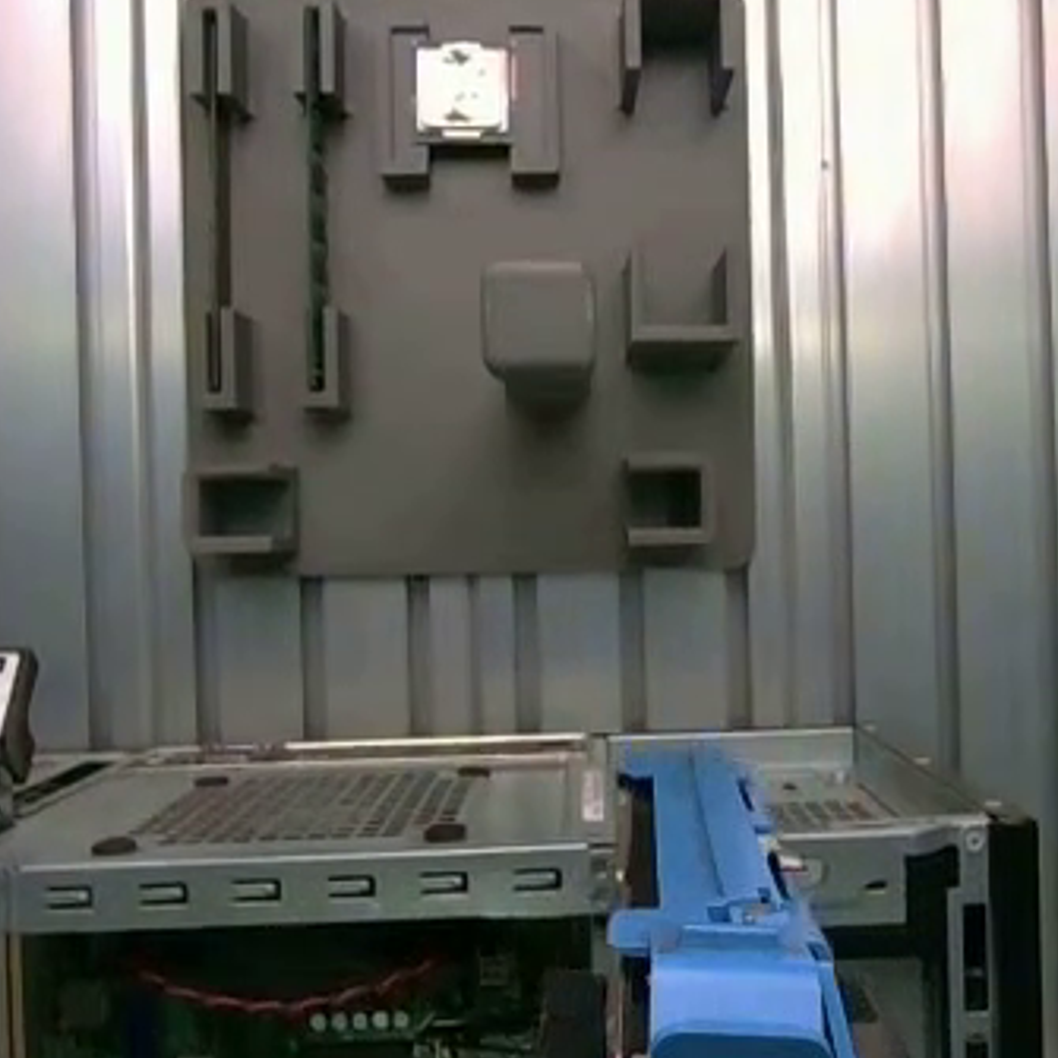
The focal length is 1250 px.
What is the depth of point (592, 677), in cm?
46.5
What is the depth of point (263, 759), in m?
0.419
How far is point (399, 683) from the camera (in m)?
0.462
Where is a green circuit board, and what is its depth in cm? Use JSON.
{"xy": [178, 1037], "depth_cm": 44.7}
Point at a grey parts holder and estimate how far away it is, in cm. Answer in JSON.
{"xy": [465, 197], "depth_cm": 45.7}
